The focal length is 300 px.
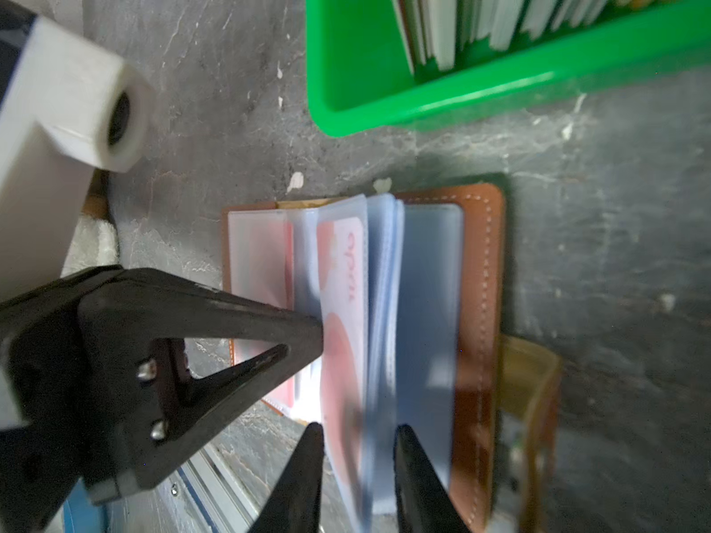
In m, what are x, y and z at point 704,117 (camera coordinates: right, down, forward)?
(0.072, -0.029, 0.061)

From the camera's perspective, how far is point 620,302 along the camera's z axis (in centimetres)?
7.1

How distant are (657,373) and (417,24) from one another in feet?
0.318

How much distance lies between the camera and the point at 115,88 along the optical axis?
0.086m

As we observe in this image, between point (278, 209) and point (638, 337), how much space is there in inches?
5.45

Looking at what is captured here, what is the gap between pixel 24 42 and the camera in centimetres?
7.9

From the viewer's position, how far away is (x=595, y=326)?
0.245 ft

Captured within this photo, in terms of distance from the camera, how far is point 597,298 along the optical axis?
0.243 ft

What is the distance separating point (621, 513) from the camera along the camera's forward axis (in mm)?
74

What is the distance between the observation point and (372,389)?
91 mm

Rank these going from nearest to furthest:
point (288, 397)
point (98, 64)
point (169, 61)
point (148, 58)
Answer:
1. point (98, 64)
2. point (288, 397)
3. point (169, 61)
4. point (148, 58)

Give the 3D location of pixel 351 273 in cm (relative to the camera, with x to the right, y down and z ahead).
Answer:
(-0.1, 0.2, 9.6)

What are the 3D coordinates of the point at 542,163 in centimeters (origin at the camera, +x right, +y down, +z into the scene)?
(5.0, -2.6, 8.0)

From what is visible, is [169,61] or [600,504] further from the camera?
[169,61]

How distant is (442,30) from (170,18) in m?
0.250

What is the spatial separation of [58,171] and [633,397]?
171 mm

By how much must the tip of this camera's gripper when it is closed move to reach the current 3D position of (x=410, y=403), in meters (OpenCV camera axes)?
(0.018, -0.008, 0.005)

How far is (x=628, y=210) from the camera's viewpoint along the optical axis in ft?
0.228

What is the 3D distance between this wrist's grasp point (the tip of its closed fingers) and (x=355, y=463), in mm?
8

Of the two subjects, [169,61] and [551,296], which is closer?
[551,296]

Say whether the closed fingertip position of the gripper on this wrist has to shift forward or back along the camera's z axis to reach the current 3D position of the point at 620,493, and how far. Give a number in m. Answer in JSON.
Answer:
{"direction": "back", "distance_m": 0.020}

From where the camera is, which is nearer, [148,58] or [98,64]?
[98,64]

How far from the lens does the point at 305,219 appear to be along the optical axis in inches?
5.15

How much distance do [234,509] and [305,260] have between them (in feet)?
0.645

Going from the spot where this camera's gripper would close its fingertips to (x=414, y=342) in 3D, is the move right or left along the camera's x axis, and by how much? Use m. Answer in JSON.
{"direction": "right", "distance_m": 0.019}

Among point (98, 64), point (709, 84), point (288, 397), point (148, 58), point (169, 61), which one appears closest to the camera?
point (709, 84)

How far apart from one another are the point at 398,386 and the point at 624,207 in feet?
0.252
